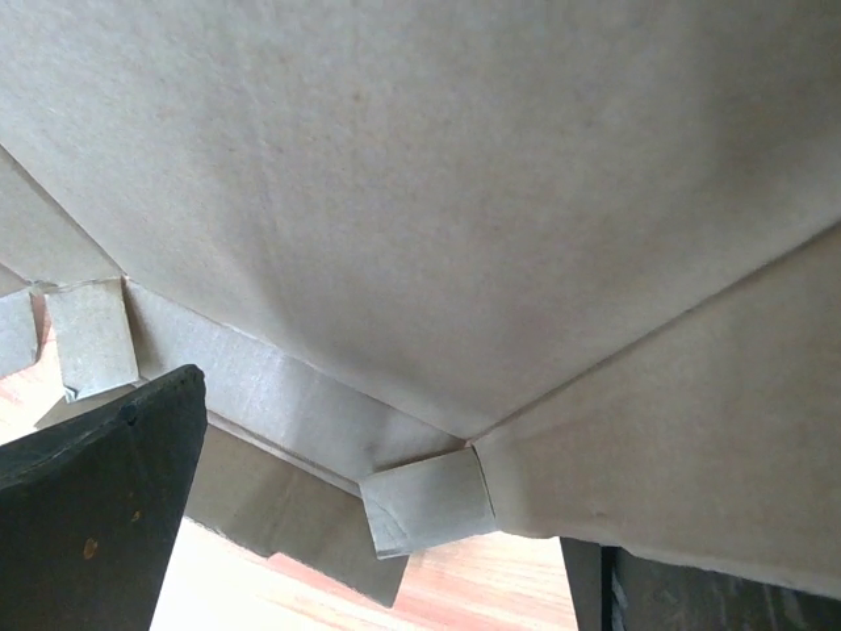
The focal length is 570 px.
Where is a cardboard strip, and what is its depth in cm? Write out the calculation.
Pixel: (426, 498)
Opposite edges: (368, 520), (485, 488)
Apparent size = √((485 − 368)² + (520 − 488)²) = 121 px
Real size ≈ 3.7 cm
Depth = focal length × real size / apparent size = 570 × 3.7 / 121 = 17.4 cm
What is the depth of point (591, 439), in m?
0.10
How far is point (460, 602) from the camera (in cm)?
18.9
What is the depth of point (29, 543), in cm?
7.8
